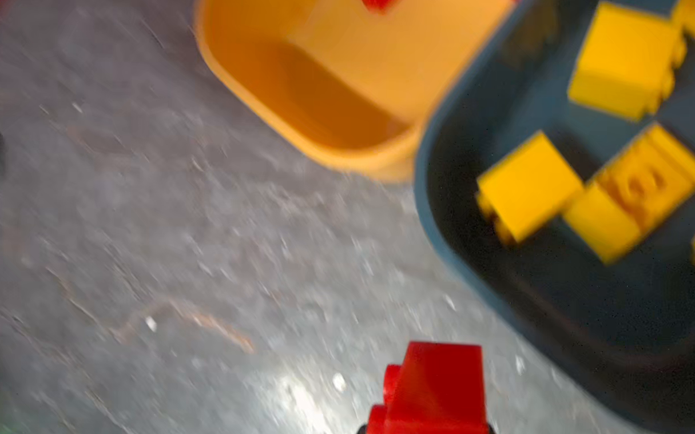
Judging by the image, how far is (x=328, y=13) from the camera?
0.921ft

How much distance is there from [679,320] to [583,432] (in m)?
0.07

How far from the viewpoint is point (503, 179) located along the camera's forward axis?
0.583 ft

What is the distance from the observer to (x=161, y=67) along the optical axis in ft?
1.12

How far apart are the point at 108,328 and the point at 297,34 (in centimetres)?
23.6

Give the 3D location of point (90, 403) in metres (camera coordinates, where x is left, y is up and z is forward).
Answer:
(0.174, -0.122, 0.302)

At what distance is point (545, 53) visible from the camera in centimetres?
19.3

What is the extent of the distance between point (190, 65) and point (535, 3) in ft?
0.86

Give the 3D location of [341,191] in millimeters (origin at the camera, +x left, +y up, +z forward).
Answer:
(2, 15, 254)

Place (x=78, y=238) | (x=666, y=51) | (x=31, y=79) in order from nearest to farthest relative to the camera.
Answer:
(x=666, y=51), (x=78, y=238), (x=31, y=79)

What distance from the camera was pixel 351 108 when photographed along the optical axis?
0.848ft

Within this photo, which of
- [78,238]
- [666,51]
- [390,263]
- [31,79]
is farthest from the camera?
[31,79]

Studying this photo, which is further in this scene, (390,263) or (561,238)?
(390,263)

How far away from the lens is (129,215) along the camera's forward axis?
12.73 inches

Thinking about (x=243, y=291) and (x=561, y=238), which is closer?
(x=561, y=238)

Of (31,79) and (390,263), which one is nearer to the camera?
(390,263)

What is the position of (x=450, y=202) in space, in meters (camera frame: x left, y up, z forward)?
(-0.051, 0.007, 0.184)

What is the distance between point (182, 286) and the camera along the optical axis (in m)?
0.29

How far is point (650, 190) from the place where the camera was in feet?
0.52

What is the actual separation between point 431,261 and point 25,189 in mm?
350

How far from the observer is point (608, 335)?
17.0 centimetres

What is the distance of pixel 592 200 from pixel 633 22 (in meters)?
0.08

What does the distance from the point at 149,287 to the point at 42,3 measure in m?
0.30
